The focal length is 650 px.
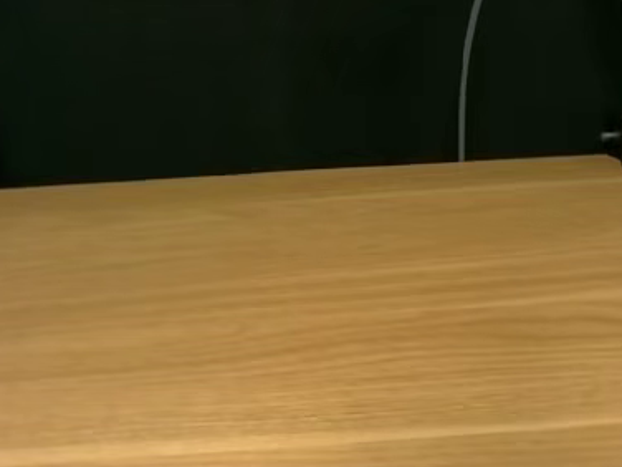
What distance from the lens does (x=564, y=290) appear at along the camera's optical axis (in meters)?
0.399

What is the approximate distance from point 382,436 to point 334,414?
0.028m

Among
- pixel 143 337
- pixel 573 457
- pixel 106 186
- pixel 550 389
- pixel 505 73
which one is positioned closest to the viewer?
pixel 573 457

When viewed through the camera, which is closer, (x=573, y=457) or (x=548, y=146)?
(x=573, y=457)

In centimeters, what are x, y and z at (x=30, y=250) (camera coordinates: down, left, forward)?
(1.4, 21.4, 51.2)

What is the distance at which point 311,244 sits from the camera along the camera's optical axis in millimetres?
483

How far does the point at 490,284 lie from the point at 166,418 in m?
0.218

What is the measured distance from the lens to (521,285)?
409mm

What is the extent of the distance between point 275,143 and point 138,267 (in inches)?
10.84

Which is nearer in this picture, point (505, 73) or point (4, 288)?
point (4, 288)

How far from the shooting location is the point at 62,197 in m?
0.601

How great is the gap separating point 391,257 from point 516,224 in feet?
0.350

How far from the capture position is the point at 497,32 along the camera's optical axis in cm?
64.9

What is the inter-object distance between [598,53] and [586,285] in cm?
35.1

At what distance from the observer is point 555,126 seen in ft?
2.254

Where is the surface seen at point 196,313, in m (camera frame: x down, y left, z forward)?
(0.051, 0.072, 0.412)

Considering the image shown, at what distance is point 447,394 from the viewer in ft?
1.060

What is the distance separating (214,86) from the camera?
681 mm

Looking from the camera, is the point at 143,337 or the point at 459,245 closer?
the point at 143,337

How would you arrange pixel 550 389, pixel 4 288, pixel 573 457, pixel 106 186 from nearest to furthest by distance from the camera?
pixel 573 457 → pixel 550 389 → pixel 4 288 → pixel 106 186

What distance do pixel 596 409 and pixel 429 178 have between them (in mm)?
308

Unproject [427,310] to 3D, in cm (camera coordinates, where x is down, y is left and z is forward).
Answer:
(4.8, -7.2, 39.3)

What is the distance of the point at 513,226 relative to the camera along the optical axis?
48.5 centimetres
